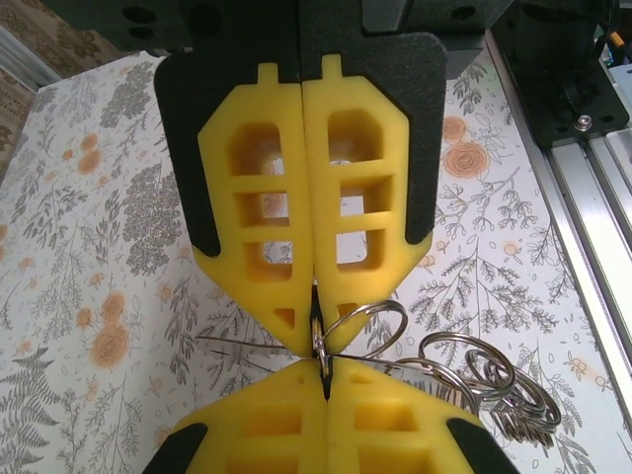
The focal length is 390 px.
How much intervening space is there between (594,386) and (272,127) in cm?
29.6

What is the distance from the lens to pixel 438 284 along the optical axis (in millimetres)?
319

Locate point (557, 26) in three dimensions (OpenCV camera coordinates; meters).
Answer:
(0.192, -0.171, 0.307)

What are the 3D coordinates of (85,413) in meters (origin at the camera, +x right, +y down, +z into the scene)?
(-0.228, 0.171, 0.370)

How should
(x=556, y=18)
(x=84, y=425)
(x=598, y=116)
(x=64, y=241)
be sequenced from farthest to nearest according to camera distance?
(x=64, y=241), (x=84, y=425), (x=598, y=116), (x=556, y=18)

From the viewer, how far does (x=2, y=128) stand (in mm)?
646

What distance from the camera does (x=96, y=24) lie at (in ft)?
0.254

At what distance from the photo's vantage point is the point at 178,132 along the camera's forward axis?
7.2cm

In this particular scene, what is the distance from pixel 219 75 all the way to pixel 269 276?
42 mm

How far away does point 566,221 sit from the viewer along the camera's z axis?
309 mm

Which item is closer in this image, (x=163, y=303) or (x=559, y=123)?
(x=559, y=123)

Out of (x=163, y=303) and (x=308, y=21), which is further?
(x=163, y=303)

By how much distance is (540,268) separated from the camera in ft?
0.984

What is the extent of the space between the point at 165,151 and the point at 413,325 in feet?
1.245

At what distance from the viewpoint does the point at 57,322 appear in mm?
431

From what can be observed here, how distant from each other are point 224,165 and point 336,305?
1.52 inches

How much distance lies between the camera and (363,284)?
8.5 centimetres
